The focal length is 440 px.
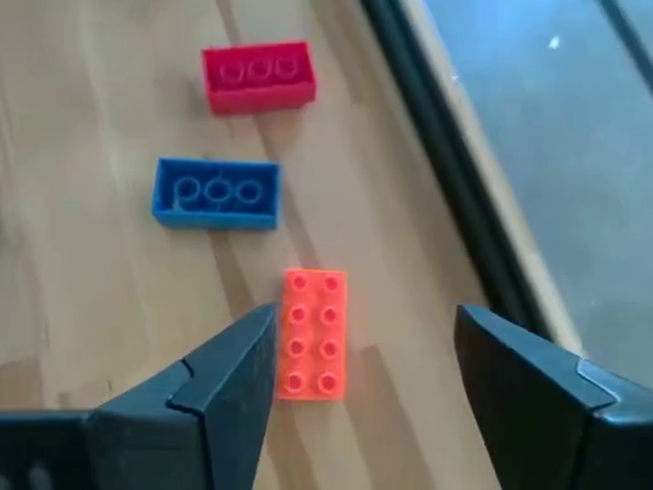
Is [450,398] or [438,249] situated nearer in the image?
[450,398]

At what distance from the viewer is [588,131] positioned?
137.2cm

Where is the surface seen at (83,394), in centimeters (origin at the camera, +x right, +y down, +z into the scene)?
(-12.1, 7.5, 22.0)

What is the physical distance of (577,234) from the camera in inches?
49.63

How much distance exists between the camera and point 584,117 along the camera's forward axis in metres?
1.384

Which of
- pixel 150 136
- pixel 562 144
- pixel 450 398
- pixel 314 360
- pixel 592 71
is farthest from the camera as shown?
pixel 592 71

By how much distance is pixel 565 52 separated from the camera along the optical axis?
1454mm

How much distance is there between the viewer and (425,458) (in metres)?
0.231

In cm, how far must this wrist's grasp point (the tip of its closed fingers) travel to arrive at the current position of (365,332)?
14.0

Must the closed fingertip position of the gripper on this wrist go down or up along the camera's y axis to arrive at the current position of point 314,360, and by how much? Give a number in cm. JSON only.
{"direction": "down", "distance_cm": 3.8}

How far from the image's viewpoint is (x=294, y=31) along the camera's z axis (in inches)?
11.76

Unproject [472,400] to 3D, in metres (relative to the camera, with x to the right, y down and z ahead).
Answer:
(0.032, 0.034, 0.094)

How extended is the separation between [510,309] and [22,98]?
1.019 feet

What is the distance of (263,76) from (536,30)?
155.0cm

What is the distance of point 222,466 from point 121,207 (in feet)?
0.708

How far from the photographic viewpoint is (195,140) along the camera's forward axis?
26.7cm

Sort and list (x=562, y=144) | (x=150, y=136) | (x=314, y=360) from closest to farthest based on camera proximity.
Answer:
(x=314, y=360) → (x=150, y=136) → (x=562, y=144)

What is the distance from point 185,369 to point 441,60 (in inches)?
11.27

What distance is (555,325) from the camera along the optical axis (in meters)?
0.246

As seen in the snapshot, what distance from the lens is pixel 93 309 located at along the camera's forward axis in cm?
23.2

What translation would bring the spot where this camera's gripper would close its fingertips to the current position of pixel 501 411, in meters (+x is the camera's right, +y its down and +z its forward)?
(0.021, 0.013, -0.027)

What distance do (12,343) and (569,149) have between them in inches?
58.31

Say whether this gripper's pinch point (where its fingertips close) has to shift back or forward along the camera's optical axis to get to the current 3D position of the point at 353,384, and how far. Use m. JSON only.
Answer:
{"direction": "forward", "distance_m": 0.128}

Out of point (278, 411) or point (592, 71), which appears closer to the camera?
point (278, 411)

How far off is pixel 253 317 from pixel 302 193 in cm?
17.7

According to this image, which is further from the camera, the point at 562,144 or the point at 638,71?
the point at 638,71

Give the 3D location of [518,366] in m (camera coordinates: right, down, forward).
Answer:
(0.033, 0.021, 0.075)
